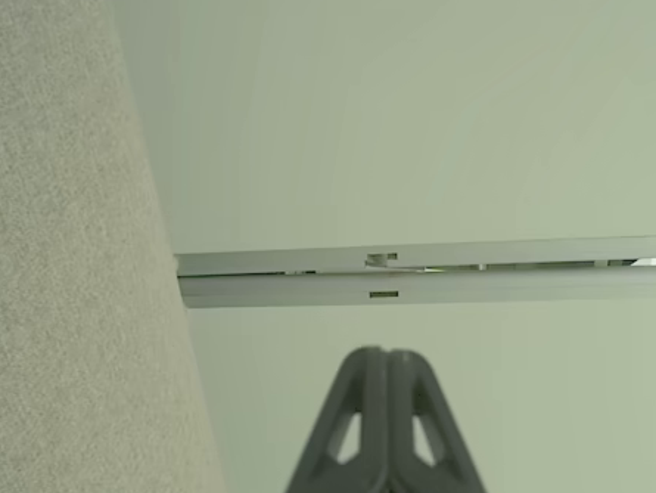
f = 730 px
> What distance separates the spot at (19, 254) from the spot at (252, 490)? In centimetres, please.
79.3 centimetres
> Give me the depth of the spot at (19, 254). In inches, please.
11.0 inches
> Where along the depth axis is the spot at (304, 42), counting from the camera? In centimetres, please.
74.5 centimetres
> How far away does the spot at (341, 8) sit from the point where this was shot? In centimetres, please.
72.8 centimetres
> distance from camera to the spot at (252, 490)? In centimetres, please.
99.3 centimetres
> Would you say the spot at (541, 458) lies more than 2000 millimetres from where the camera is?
no
